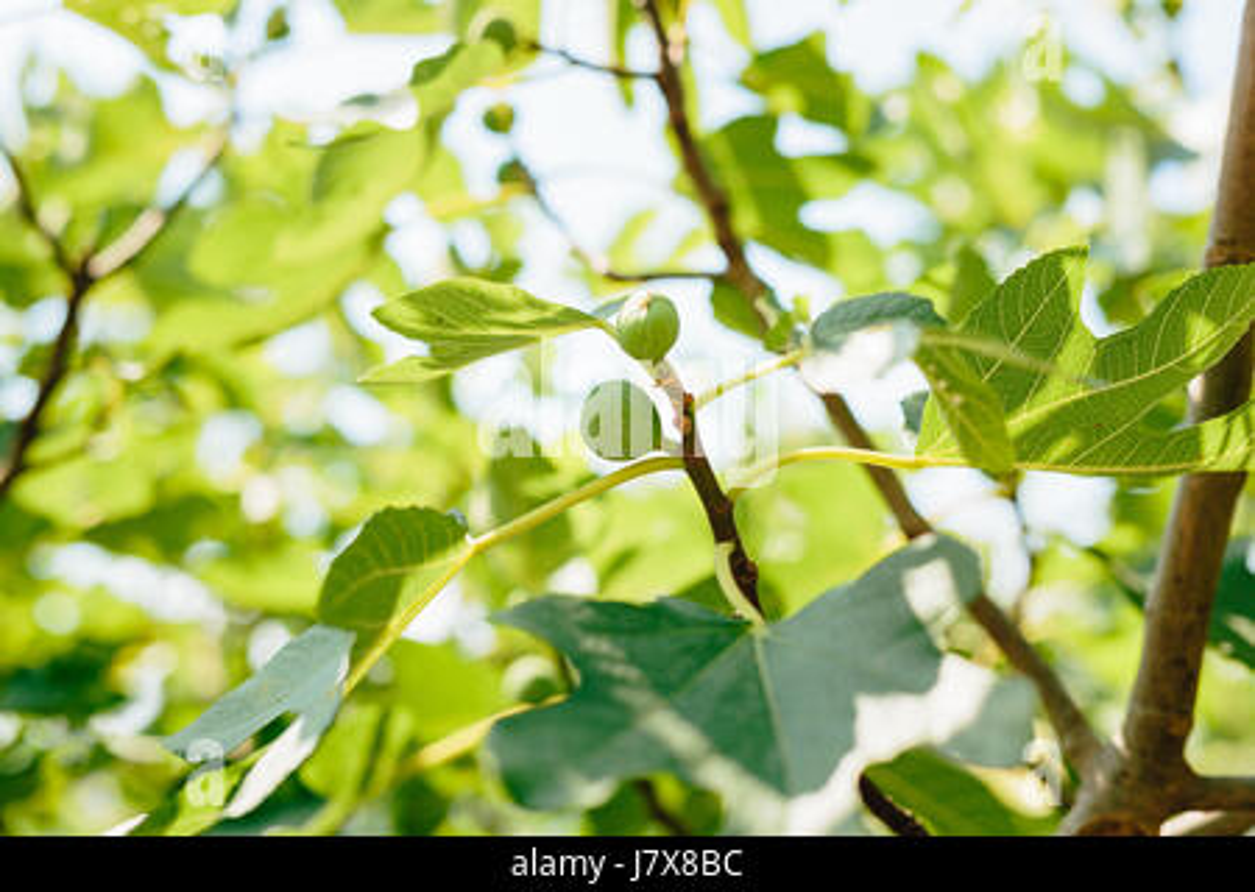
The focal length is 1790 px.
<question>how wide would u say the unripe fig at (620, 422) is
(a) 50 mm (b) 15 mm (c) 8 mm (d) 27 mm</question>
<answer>d</answer>
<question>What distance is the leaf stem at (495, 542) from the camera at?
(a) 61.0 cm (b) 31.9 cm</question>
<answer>a</answer>
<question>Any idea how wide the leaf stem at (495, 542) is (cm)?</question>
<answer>0.5 cm.</answer>
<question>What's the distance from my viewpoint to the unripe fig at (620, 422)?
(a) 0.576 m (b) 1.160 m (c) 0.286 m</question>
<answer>a</answer>
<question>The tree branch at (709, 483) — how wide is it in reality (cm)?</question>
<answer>0.8 cm.</answer>
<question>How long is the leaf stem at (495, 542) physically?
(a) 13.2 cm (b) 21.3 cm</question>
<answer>a</answer>
